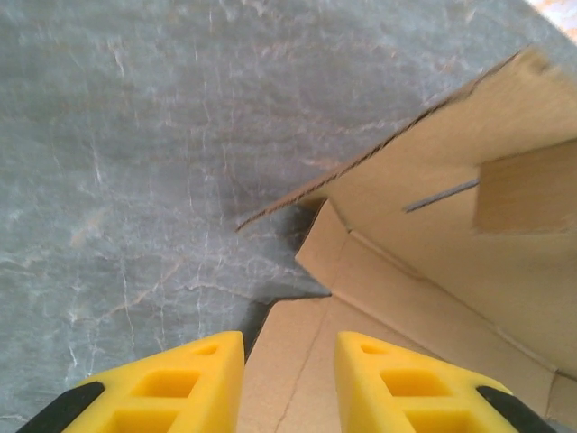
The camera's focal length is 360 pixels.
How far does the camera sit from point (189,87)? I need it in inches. 8.8 in.
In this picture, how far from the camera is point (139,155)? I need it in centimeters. 20.6 cm.
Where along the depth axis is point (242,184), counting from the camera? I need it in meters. 0.232 m.
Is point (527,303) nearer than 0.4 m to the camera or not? Yes.
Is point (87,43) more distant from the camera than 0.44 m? No.
